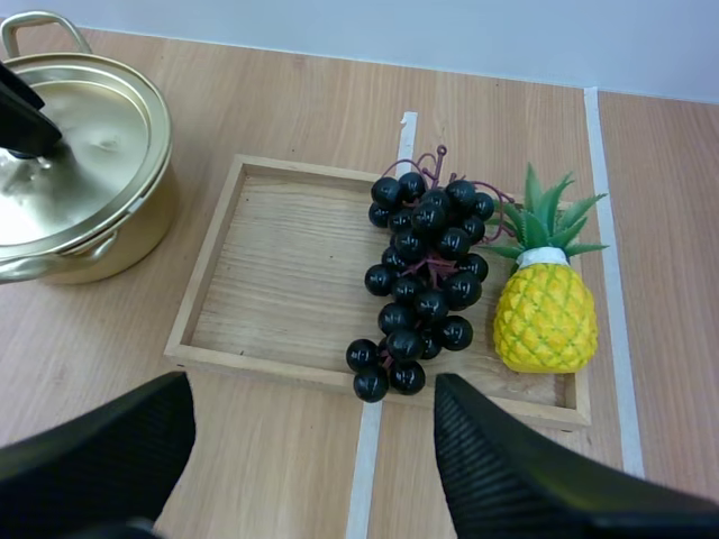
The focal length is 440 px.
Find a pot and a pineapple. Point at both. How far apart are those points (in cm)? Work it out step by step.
Pot: at (88, 207), depth ≈ 25.6 cm
Pineapple: at (545, 320), depth ≈ 23.9 cm
Difference in the image plane ≈ 27.2 cm
Depth difference = 25.6 − 23.9 = 1.7 cm
Distance = √(difference in the image plane² + depth difference²) = √(27.2² + 1.7²) = 27.3 cm
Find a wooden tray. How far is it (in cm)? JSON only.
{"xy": [275, 305], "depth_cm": 30.0}
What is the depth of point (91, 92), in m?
0.298
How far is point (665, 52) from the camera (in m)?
0.365
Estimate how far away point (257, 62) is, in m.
0.411
